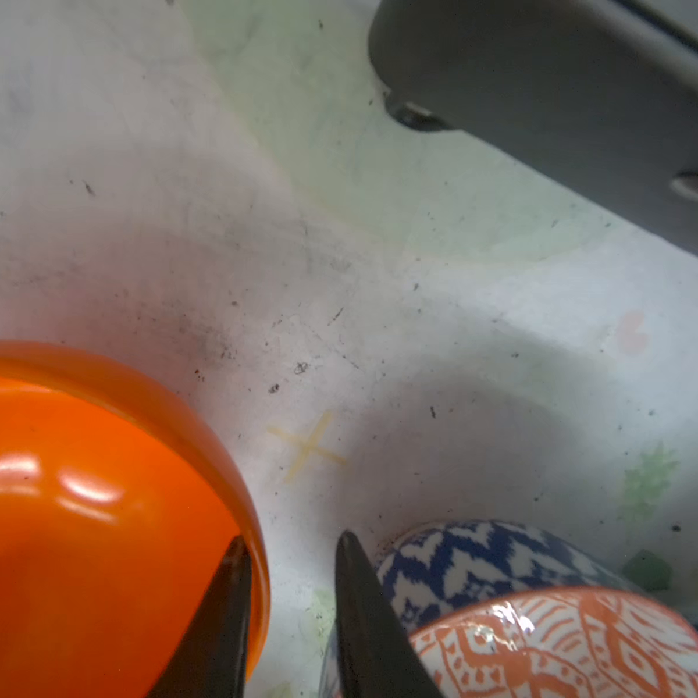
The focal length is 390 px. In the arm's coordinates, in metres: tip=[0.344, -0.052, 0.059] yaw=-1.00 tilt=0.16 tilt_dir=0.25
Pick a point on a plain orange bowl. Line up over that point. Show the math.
Plain orange bowl: pixel (0, 507)
Spot straight below the gripper: (284, 442)
Error right in the picture: about -0.085 m
Error up in the picture: about -0.004 m
Picture right, in the arm's axes = (cos(yaw), sin(yaw)) = (cos(-1.00), sin(-1.00)) = (0.540, -0.841)
Picture up, in the arm's axes = (-sin(yaw), cos(yaw)) = (0.841, 0.540)
Move = error right * picture right + error up * picture up = -0.085 * (0.540, -0.841) + (-0.004) * (0.841, 0.540) = (-0.049, 0.069) m
Goal = tip + move = (0.344, -0.052) + (-0.049, 0.069) = (0.295, 0.017) m
Distance to move = sqrt((-0.049)^2 + 0.069^2) = 0.085 m
Lined up to begin with (within 0.02 m)? 0.085 >= 0.02, so no
